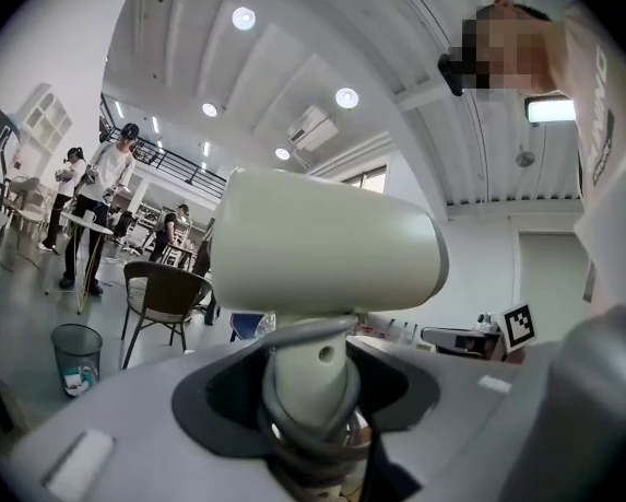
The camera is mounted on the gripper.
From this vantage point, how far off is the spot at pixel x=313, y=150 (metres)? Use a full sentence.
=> In camera coordinates, the spot at pixel x=313, y=150 has a depth of 5.349 m.
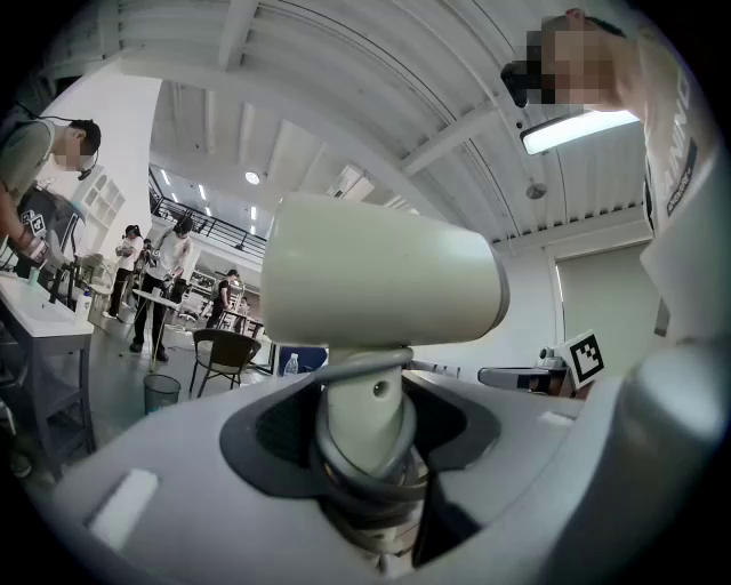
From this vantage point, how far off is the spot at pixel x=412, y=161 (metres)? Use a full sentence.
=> In camera coordinates, the spot at pixel x=412, y=161 has a depth of 1.379 m.
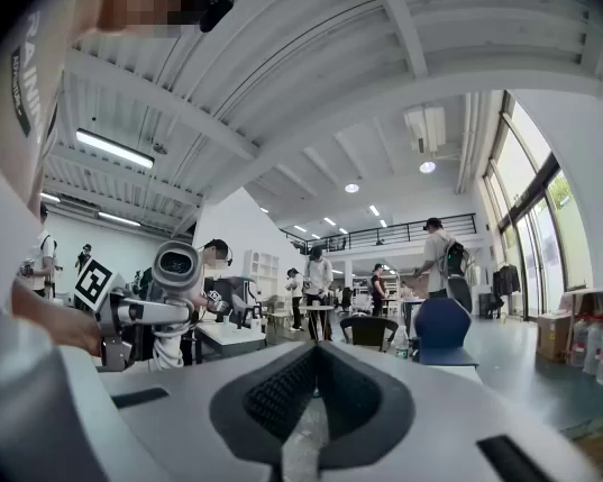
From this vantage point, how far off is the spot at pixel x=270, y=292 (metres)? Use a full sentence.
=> In camera coordinates, the spot at pixel x=270, y=292 has a depth of 4.702 m.
